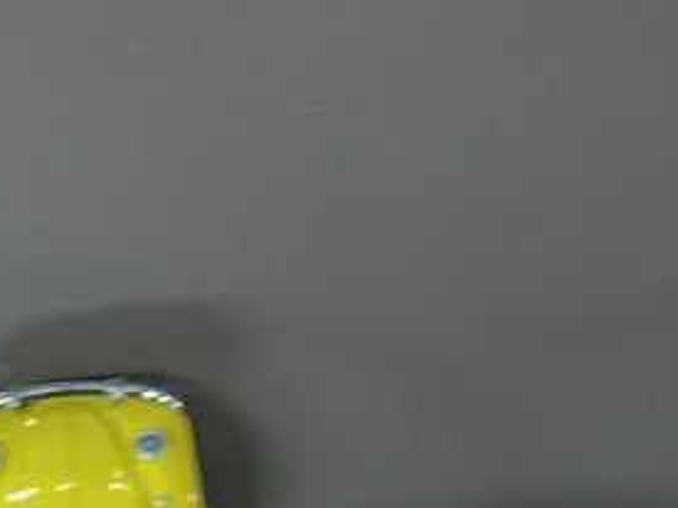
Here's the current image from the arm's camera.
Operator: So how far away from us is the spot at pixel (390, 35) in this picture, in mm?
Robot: I'd say 208 mm.
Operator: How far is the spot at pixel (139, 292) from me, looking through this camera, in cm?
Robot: 22 cm, roughly.
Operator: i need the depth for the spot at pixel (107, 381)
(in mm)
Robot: Depth: 222 mm.
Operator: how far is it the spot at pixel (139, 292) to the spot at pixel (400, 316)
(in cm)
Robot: approx 5 cm
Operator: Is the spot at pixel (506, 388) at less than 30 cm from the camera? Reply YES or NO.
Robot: YES
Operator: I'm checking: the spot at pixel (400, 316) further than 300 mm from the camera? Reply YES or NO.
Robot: NO
